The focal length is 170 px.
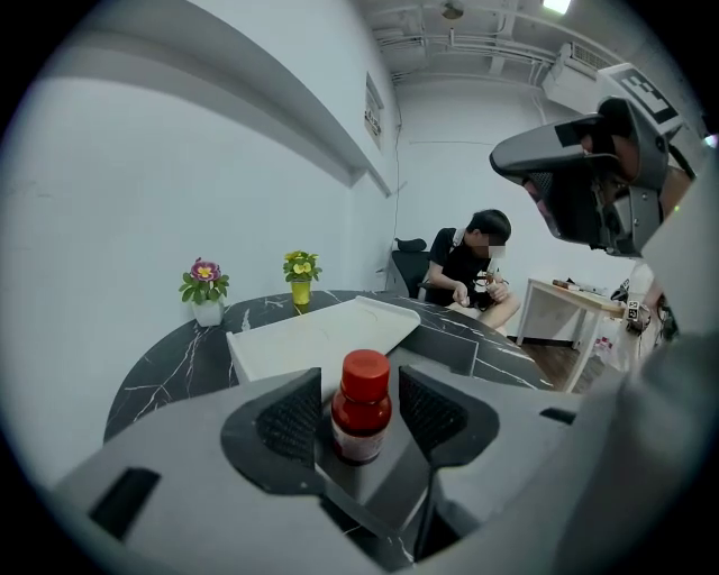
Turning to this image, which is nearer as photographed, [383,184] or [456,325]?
[456,325]

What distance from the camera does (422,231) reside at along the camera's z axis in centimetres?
173.2

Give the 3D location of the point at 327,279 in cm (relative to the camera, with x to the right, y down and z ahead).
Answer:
(-20.5, -4.7, 104.5)

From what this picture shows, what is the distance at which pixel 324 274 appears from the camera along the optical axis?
3.285 feet

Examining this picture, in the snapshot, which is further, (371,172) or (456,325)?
(371,172)

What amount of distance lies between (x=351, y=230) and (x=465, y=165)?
151.0 cm

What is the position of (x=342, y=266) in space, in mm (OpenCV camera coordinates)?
(-131, -143, 1205)

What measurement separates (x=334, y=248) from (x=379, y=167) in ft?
2.49

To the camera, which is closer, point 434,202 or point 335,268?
point 335,268

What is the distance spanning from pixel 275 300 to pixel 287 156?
0.60 meters

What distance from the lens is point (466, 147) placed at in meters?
1.37

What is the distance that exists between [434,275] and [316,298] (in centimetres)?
74.8

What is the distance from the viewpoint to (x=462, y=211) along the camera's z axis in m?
1.56

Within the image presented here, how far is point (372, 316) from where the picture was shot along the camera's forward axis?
28.8 cm

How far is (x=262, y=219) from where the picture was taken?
1.805 ft

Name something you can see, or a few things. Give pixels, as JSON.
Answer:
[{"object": "small brown bottle", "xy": [361, 421]}, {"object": "seated person", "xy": [474, 267]}]

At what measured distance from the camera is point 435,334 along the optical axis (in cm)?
25.7

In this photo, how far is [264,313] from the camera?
1.442 ft
